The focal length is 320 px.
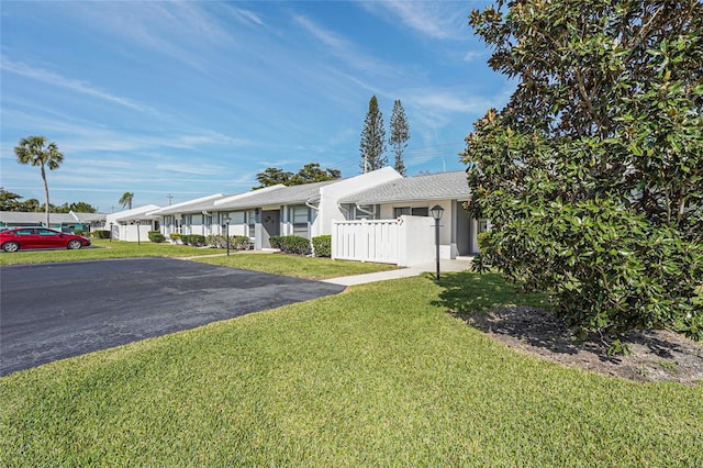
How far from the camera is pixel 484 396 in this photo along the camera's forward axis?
8.89 feet

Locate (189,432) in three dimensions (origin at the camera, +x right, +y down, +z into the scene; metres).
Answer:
(-1.14, 1.39, 2.26)

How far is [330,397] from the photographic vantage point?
8.87ft

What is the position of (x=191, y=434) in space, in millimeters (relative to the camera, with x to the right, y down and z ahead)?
(-1112, 1395, 2234)

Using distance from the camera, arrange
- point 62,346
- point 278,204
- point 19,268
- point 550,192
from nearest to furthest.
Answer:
point 550,192 → point 62,346 → point 19,268 → point 278,204

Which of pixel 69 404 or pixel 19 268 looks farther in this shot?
pixel 19 268

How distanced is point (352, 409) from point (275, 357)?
128 centimetres

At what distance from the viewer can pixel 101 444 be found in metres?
2.15

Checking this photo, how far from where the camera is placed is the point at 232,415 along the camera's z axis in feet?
8.02

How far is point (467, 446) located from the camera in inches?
82.7

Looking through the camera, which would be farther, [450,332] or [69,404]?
[450,332]

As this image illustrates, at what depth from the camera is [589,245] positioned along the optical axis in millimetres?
2900

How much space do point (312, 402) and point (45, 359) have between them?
3247 millimetres

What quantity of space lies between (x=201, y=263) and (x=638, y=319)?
13.8 meters

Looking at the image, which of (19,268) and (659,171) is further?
(19,268)

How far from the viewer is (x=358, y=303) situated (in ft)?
19.4

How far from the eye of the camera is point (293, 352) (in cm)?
365

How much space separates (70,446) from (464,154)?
4.47 metres

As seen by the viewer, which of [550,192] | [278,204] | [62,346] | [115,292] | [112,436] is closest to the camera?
[112,436]

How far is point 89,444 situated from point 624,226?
4.49 metres

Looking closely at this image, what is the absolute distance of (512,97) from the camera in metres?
4.36

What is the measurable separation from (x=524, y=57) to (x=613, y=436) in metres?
3.75

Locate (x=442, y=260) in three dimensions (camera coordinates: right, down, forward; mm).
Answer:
(3646, 1083, 12914)
